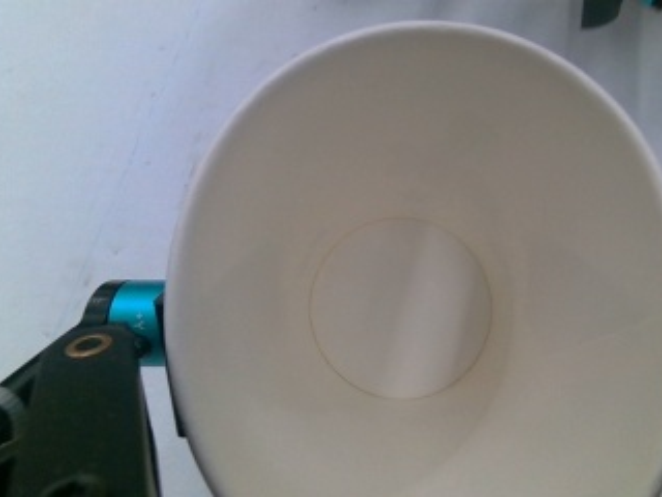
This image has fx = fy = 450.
Prompt: Is point 100,446 less than 10 centimeters from the camera?
Response: Yes

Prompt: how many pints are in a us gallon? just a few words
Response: eight pints

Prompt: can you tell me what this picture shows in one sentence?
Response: it's a view straight down into an empty white cup on a pale surface, with part of a black and blue gripper at the left.

Prompt: How far is point 342,129 from where the picture was taken (centimeters)?
Response: 9.4 centimeters

Prompt: Estimate depth: the paper cup at 427,288. Report lengths in centimeters.
Response: 12.5 centimeters

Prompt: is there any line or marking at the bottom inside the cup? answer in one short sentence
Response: yes, a thin brownish ring runs around the edge of the base.

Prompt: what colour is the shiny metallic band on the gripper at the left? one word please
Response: blue

Prompt: Need depth of point 609,431 from the camera. Report lengths in centimeters.
Response: 7.2 centimeters

